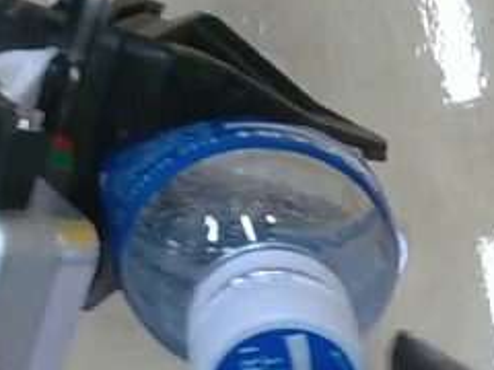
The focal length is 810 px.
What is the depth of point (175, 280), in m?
0.165
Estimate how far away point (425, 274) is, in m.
0.400
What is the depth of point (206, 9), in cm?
42.4
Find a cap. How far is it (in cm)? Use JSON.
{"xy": [274, 344], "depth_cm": 13.4}
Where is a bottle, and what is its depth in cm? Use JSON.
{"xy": [256, 241], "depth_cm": 15.7}
